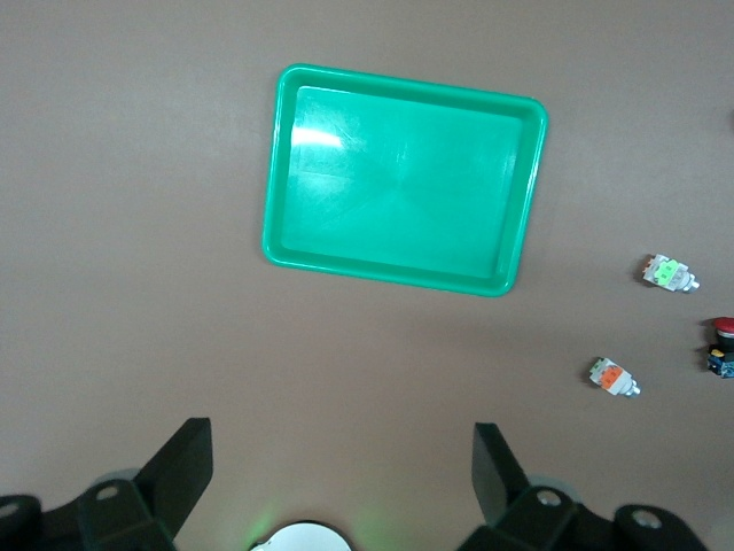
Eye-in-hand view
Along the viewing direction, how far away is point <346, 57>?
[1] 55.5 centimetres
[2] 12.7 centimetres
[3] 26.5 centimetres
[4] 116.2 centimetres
[1] 55.5 centimetres
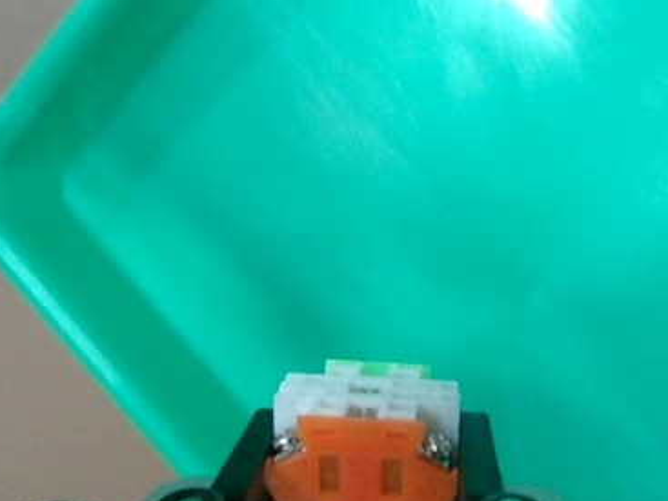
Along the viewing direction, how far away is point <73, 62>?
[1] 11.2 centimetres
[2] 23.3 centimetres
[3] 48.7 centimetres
[2] 23.3 centimetres
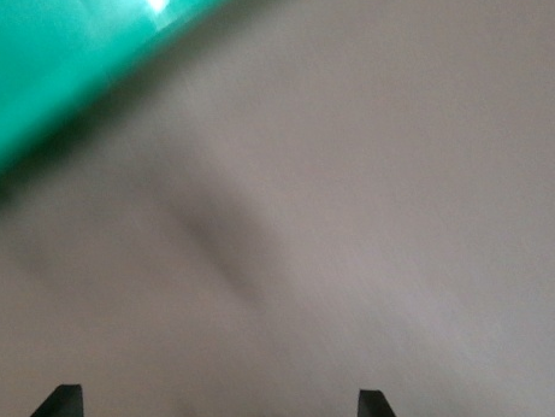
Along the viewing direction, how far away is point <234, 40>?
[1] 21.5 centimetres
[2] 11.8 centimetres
[1] 21.5 centimetres
